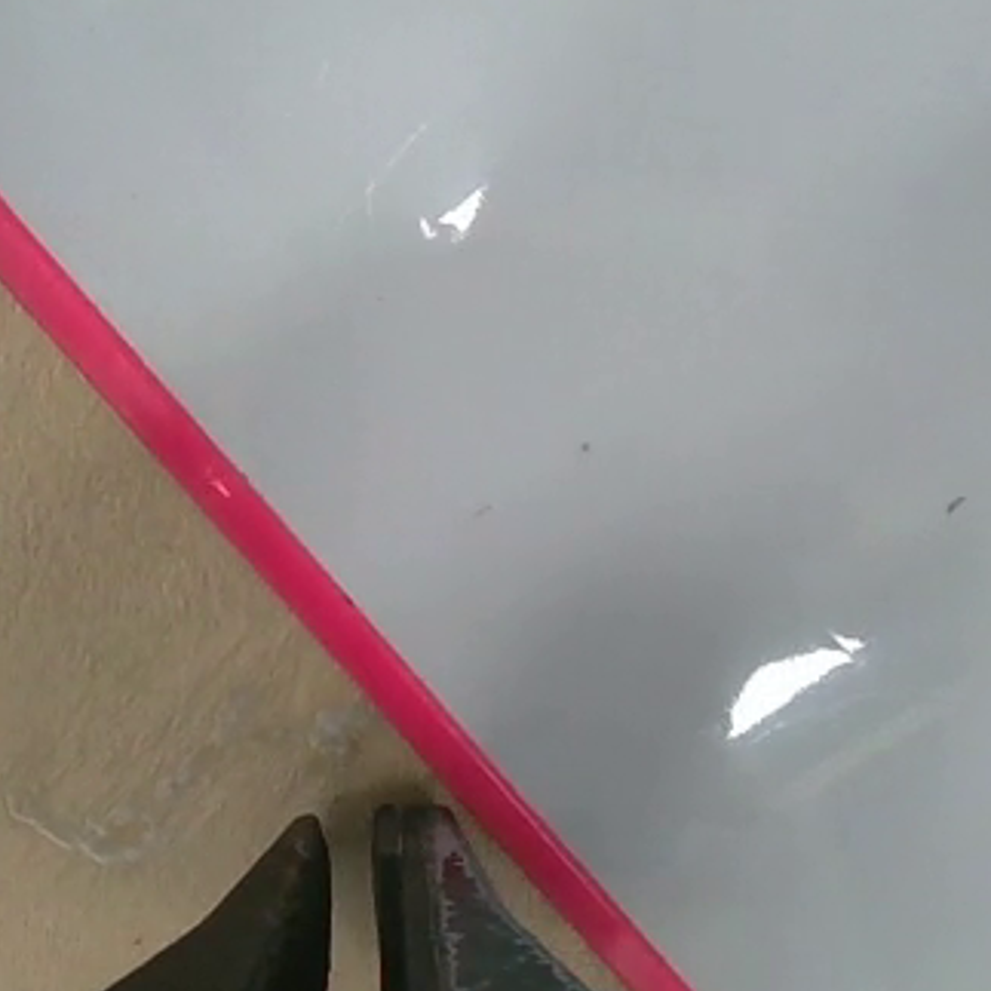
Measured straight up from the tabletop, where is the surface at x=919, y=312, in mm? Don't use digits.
zero millimetres
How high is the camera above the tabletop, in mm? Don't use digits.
one hundred twenty-nine millimetres
